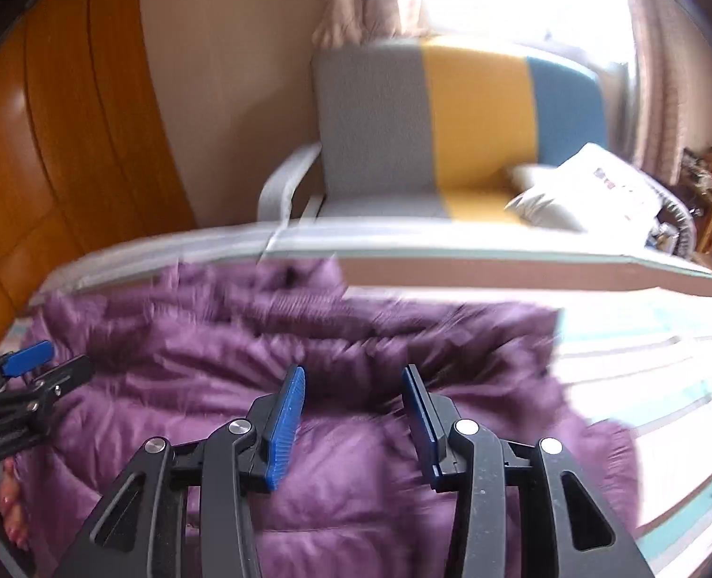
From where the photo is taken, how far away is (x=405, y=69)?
2.278 feet

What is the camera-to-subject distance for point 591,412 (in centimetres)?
13.1

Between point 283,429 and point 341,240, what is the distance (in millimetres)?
236

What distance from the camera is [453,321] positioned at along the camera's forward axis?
14.6cm

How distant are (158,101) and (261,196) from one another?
1222 mm

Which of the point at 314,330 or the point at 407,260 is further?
the point at 407,260

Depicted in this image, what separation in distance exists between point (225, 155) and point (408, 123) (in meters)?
0.92

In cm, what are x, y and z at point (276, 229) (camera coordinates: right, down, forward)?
(-9.4, -7.1, 33.2)

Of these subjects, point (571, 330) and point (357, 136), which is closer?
point (571, 330)

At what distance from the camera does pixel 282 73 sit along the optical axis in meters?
0.94

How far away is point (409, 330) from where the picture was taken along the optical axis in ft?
0.48

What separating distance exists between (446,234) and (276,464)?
0.28 meters

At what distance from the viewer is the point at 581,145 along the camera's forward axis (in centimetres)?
70.9

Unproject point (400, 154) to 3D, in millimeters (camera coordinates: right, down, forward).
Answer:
(142, -427, 845)

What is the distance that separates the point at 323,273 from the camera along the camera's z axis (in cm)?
20.6

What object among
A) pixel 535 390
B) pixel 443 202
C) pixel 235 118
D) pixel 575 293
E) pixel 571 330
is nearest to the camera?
pixel 535 390

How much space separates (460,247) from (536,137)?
0.83 meters

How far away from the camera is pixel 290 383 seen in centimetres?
10.0

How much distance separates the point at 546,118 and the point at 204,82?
1.42 metres

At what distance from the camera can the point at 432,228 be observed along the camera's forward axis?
1.020 ft

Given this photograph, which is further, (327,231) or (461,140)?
(461,140)

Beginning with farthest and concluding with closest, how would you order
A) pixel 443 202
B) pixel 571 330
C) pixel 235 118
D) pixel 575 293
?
1. pixel 235 118
2. pixel 443 202
3. pixel 575 293
4. pixel 571 330

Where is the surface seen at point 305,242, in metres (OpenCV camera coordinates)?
(-0.053, -0.049, 0.299)
